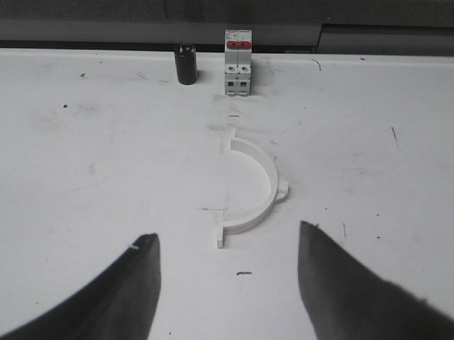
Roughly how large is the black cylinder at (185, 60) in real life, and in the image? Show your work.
Actual span ≈ 5.7 cm
Endpoints: (184, 44), (187, 84)
Apparent span = sqrt((187 - 184)^2 + (84 - 44)^2) = 40 px
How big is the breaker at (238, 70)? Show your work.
Actual span ≈ 8.5 cm
Endpoints: (238, 30), (238, 94)
Apparent span = 94 - 30 = 64 px
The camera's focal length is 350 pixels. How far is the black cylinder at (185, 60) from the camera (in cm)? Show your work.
Distance from the camera = focal length * actual span / apparent span = 350 * 5.7 / 40 = 49.9 cm
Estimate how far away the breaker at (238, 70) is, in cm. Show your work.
Distance from the camera = focal length * actual span / apparent span = 350 * 8.5 / 64 = 46.5 cm
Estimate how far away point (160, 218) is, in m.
0.388
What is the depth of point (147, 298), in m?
0.096
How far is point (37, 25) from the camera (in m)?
0.534
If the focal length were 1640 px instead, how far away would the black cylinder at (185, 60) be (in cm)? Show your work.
Distance from the camera = focal length * actual span / apparent span = 1640 * 5.7 / 40 = 233.7 cm
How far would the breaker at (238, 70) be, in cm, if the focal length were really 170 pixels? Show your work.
Distance from the camera = focal length * actual span / apparent span = 170 * 8.5 / 64 = 22.6 cm
